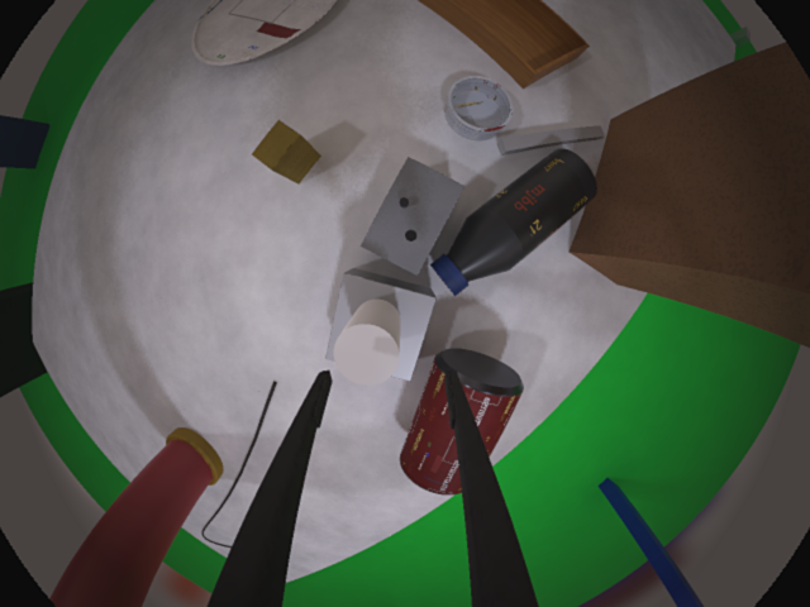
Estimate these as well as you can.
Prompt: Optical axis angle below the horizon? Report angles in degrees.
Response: 78

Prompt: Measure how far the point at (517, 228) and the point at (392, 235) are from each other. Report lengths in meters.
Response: 0.083

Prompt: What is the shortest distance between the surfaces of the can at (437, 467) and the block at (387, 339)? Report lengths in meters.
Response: 0.013

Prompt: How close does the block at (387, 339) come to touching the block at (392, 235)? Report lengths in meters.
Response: 0.012

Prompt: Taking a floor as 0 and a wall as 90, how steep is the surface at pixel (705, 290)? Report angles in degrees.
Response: 90

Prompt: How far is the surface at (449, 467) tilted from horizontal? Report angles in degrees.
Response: 9

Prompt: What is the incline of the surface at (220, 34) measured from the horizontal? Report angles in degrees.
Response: 1

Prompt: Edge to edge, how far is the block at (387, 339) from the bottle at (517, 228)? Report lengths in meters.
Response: 0.011

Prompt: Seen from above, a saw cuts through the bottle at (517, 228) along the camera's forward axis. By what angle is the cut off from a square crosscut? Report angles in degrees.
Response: 39

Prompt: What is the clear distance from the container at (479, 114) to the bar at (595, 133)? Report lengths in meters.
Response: 0.006

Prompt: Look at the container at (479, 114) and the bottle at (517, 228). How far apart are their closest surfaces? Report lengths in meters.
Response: 0.039

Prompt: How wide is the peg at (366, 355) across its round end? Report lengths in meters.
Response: 0.033

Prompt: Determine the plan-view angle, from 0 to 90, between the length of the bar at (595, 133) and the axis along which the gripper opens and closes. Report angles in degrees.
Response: 17

